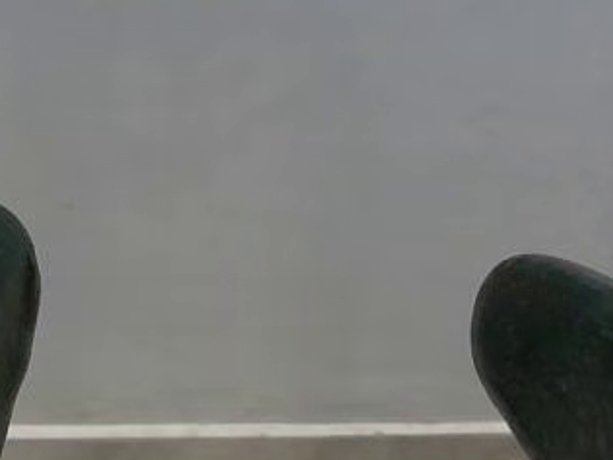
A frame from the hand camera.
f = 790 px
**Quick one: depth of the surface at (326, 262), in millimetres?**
About 875 mm.

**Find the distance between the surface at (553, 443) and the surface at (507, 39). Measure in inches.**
About 29 in.

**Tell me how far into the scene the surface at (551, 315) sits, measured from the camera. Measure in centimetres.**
About 9 cm.

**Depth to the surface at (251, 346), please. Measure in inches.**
About 37 in.

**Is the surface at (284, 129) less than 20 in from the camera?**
No.

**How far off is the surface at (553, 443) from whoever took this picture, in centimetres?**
About 9 cm.

